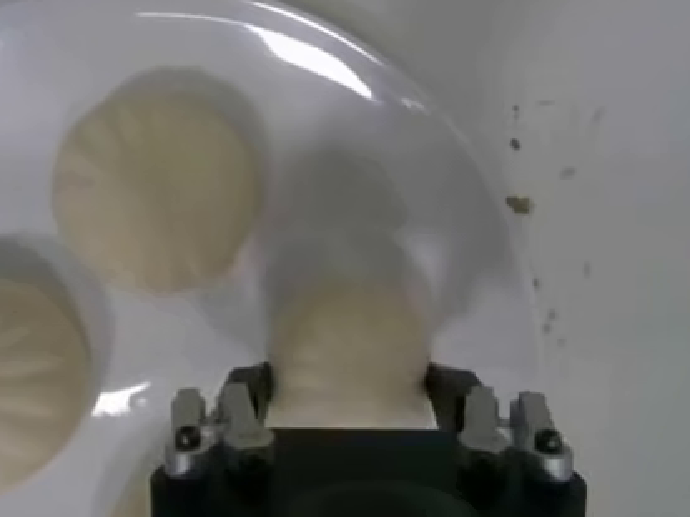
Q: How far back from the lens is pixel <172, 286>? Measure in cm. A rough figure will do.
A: Roughly 22 cm.
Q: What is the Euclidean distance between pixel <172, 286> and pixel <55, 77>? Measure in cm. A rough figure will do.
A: I'd say 10 cm.
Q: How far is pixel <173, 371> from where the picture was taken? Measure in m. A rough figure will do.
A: Pixel <173, 371> sits about 0.24 m away.
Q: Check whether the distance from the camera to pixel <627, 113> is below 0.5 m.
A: Yes
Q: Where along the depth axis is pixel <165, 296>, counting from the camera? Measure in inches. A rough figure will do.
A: 9 in, roughly.
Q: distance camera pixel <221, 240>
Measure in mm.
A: About 225 mm.
